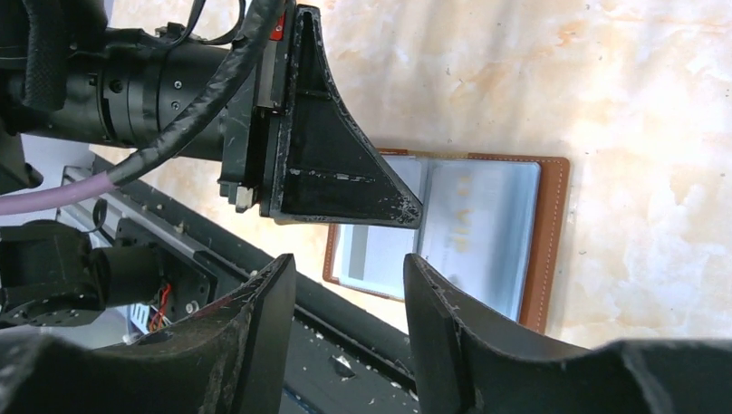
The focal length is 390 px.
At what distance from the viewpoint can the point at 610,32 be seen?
0.689ft

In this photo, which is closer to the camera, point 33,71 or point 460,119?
point 33,71

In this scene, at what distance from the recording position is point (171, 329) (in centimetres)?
7.8

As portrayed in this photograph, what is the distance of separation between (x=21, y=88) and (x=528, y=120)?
0.826ft

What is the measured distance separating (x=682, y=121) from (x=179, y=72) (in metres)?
0.238

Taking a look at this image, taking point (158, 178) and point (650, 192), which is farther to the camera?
point (158, 178)

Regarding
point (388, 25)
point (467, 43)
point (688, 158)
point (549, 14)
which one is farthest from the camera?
point (388, 25)

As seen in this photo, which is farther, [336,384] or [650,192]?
[336,384]

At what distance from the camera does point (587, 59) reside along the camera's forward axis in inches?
8.49

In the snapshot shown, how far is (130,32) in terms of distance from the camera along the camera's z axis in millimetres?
170

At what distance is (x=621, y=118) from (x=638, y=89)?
0.053 feet

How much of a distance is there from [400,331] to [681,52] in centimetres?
22.5

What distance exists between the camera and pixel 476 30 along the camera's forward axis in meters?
0.250

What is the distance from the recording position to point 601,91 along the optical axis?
0.212 m

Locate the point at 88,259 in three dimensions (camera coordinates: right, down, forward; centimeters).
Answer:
(-25.6, 4.9, 35.4)

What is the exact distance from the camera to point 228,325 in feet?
0.259

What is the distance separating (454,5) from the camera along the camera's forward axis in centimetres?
25.9

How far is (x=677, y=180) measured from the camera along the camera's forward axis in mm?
193

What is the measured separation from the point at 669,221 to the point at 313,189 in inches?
6.98

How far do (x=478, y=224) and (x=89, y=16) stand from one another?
0.214 meters

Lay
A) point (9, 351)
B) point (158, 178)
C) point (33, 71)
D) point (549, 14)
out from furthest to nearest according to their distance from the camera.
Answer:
point (158, 178)
point (549, 14)
point (33, 71)
point (9, 351)

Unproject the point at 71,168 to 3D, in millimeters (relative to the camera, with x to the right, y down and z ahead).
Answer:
(-453, -58, 588)

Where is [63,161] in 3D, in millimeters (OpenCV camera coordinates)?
(-467, -70, 591)
